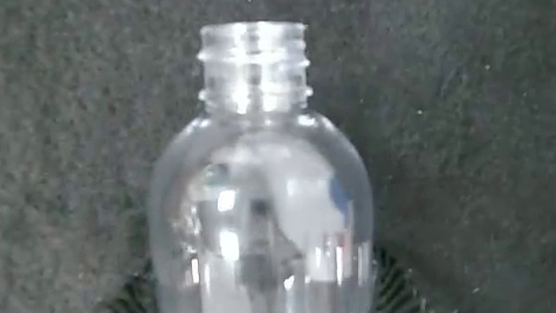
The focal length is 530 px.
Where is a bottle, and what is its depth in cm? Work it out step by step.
Position in the image: (261, 198)
Endpoints: (151, 248), (370, 248)
Span in the image = 370 - 151 = 219 px
Physical span ≈ 5.4 cm
Distance from the camera = focal length × physical span / span in the image = 530 × 5.4 / 219 = 13.1 cm
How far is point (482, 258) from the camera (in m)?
0.130
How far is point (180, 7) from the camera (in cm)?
11.4
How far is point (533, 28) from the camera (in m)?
0.120
